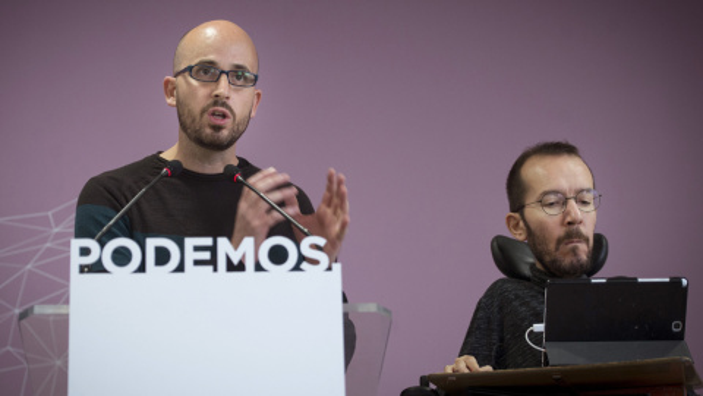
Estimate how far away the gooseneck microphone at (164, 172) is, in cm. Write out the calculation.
Opposite edges: (94, 236), (181, 163)
True size parallel to the image plane ≈ 16.9 cm
Apparent size = √((181 - 94)² + (236 - 163)²) = 114 px
Focal length ≈ 2290 px
Distance = focal length × true size / apparent size = 2290 × 16.9 / 114 = 339.5 cm
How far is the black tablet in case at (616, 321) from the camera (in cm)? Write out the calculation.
Opposite edges: (543, 322), (685, 317)
True size parallel to the image plane ≈ 21.7 cm
Apparent size = √((685 - 543)² + (322 - 317)²) = 142 px
Distance = focal length × true size / apparent size = 2290 × 21.7 / 142 = 350.0 cm
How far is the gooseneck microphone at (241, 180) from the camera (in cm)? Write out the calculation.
Opposite edges: (225, 165), (310, 236)
True size parallel to the image plane ≈ 16.5 cm
Apparent size = √((310 - 225)² + (236 - 165)²) = 111 px
Distance = focal length × true size / apparent size = 2290 × 16.5 / 111 = 340.4 cm
